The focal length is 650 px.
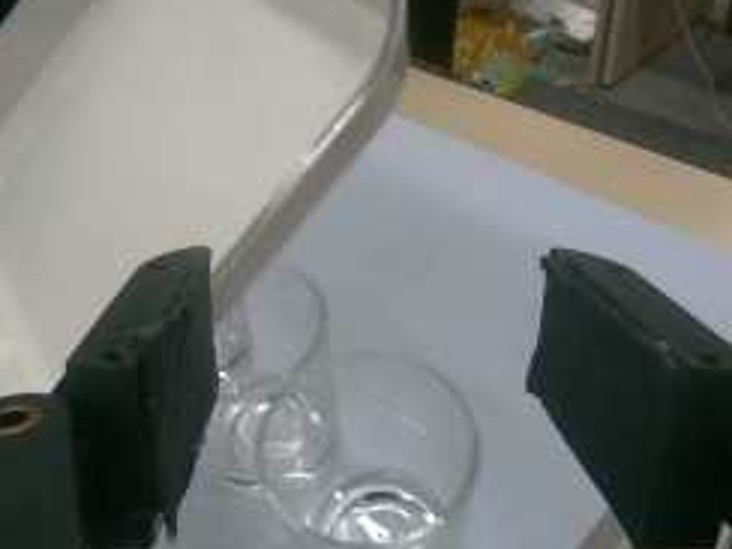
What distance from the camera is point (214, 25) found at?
0.676 ft

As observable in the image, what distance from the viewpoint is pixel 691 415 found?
2.80 inches

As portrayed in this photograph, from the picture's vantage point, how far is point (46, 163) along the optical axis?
237 millimetres

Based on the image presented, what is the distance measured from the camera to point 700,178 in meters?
0.462

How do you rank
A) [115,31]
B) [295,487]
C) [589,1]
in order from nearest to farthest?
[115,31] < [295,487] < [589,1]

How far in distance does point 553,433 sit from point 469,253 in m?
0.127

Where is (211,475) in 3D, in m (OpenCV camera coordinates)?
(-0.073, 0.094, 0.305)

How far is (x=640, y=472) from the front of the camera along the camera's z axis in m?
0.077

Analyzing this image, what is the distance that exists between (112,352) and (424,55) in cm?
161.1

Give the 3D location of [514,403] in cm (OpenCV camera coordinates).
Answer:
(7.1, 6.2, 32.2)

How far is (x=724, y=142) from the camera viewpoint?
5.300 feet

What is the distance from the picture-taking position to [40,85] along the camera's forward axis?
0.803 feet

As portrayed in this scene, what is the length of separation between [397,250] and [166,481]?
0.339 metres

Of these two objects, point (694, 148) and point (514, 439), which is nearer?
point (514, 439)

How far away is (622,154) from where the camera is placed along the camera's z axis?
0.488 meters

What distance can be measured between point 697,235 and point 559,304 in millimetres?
369

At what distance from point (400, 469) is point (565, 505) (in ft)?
0.232

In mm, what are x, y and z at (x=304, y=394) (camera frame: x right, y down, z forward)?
(-23, 45, 244)

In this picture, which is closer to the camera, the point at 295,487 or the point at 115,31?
the point at 115,31

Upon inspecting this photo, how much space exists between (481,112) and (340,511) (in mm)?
366

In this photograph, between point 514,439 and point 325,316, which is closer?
point 325,316

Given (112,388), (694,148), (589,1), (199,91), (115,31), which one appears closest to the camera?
(112,388)

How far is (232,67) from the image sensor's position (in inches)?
7.89
